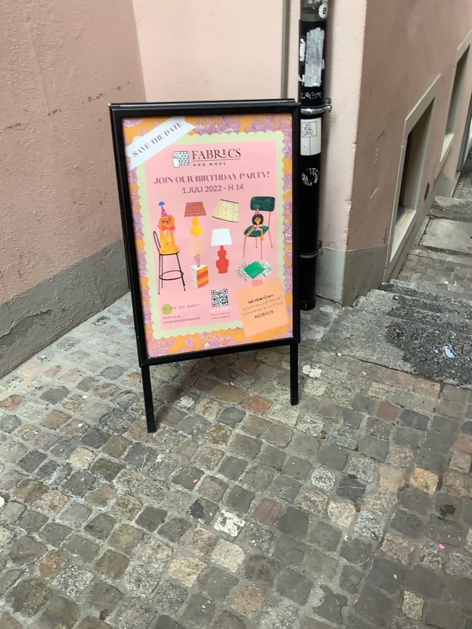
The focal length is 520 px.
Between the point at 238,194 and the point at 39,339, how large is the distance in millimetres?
1152

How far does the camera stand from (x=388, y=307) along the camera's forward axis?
286 centimetres

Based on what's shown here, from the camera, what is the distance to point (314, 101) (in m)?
2.21

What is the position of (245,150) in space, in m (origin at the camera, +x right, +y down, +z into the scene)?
(0.04, -0.55, 1.81)

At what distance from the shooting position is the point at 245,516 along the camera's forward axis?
168 centimetres

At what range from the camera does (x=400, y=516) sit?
1.69 metres

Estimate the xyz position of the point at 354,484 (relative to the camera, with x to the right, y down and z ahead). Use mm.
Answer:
(409, 607, 1799)

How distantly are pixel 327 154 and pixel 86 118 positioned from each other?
107 cm

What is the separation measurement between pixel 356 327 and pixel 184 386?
3.14ft

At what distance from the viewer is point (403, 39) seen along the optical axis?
2811 mm

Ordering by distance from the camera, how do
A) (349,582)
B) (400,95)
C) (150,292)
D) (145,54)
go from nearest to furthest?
1. (349,582)
2. (150,292)
3. (145,54)
4. (400,95)

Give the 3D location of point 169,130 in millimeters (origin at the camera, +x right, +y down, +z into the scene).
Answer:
(-216, -587, 1730)

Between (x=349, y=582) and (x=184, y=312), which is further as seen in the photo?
(x=184, y=312)

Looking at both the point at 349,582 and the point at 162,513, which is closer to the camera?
the point at 349,582

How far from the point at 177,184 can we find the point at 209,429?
926mm

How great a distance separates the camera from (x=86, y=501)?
1712 mm

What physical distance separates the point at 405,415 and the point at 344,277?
93 centimetres

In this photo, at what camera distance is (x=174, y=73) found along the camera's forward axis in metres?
2.42

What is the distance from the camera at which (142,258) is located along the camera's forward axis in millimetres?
1807

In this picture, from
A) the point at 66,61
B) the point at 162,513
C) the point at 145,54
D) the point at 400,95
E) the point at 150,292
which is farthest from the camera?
the point at 400,95

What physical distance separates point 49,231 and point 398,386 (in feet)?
5.38

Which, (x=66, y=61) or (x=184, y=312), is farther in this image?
(x=66, y=61)

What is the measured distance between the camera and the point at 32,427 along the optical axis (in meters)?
1.99
